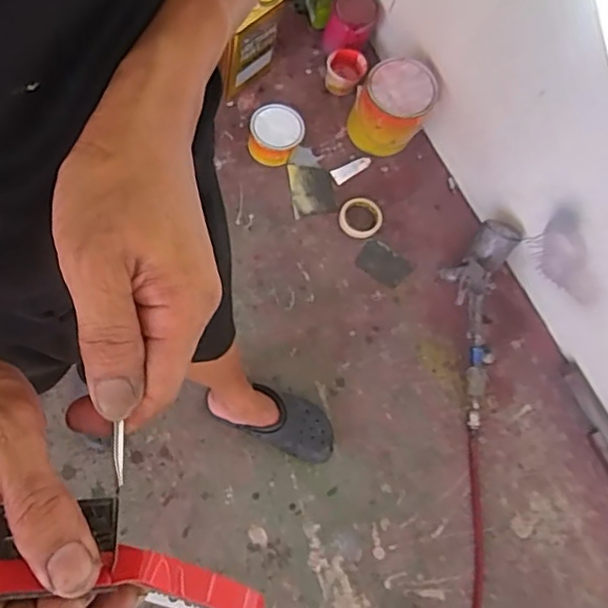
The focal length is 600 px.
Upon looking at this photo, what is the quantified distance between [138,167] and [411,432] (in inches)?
48.11

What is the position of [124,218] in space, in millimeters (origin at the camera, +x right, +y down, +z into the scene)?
(-70, -33, 219)

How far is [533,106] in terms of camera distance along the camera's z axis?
1.290 meters

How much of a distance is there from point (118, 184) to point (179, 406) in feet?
3.677

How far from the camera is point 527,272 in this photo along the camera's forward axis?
1491 mm

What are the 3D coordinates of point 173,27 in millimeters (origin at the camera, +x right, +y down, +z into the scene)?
(-57, -119, 246)

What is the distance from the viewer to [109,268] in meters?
0.219

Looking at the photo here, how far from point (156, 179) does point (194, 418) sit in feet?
3.689

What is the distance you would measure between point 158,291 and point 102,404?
0.052m

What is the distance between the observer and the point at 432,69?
1.521 m

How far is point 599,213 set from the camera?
1.247 meters

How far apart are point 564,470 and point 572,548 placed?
0.485 feet

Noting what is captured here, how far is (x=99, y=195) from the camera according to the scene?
0.717 ft

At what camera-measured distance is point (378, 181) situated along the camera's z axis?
1562 millimetres

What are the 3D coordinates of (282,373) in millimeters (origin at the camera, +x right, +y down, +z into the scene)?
(-65, 148, 1373)

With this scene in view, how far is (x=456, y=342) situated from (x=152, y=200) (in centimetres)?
126.7

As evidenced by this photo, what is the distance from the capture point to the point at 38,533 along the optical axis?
21.1cm

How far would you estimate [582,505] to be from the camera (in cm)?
142.4
